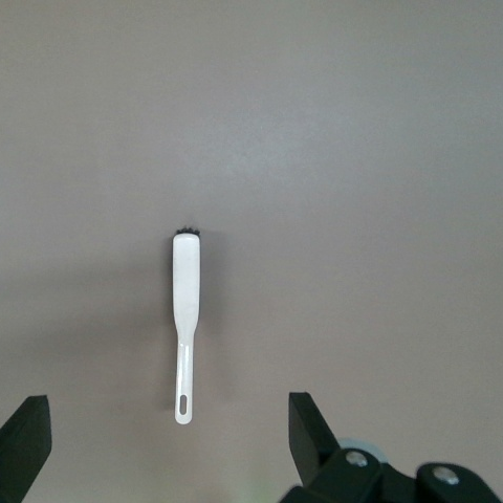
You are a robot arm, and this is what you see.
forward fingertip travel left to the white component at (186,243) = 42.8 cm
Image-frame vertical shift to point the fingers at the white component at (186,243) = up
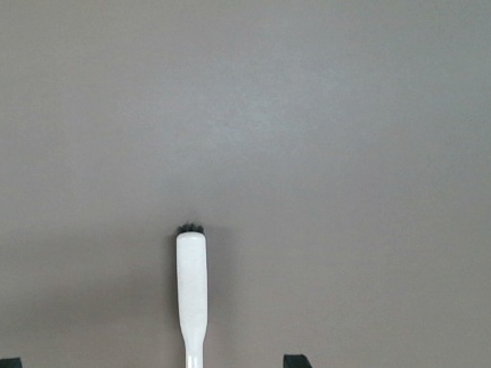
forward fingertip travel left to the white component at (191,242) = 41.3 cm
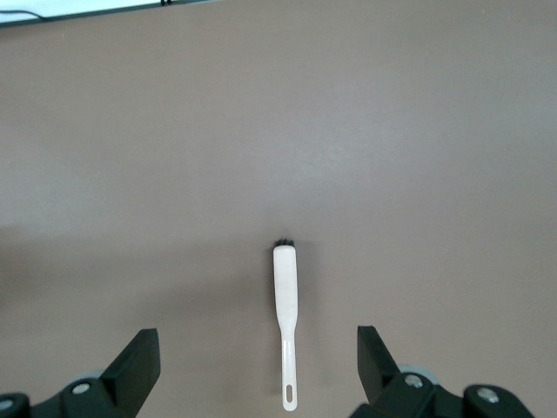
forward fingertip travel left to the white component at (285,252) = 41.4 cm
